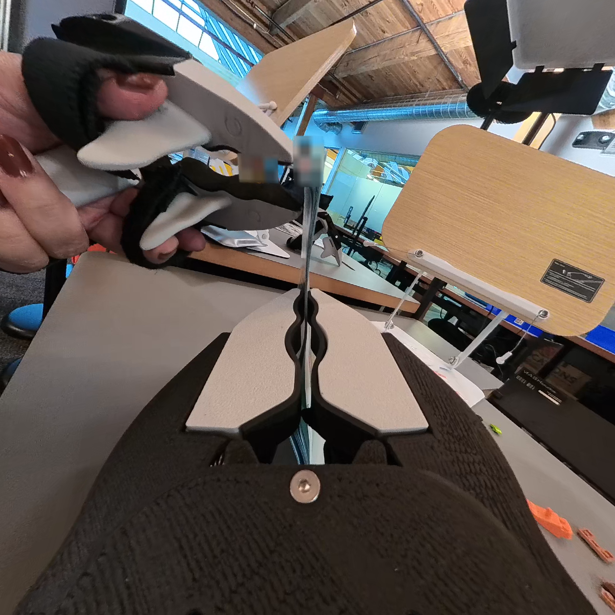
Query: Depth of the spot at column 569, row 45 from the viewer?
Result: Looks like 19.4 inches.
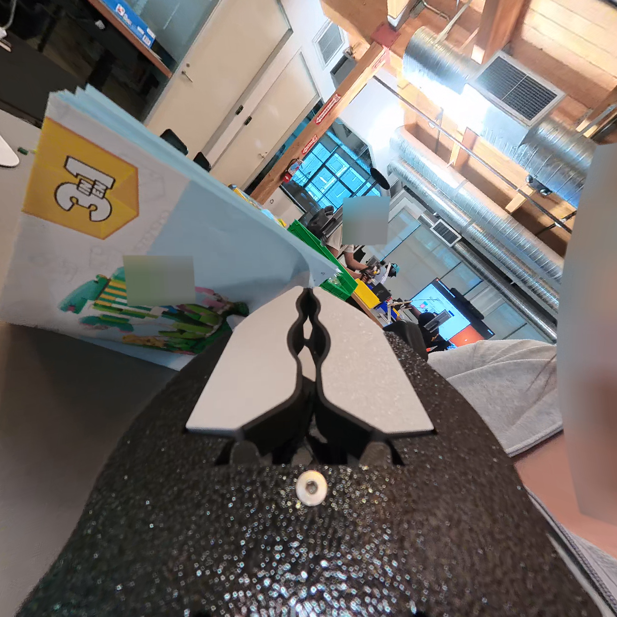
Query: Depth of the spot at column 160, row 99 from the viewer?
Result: Looks like 129.4 inches.
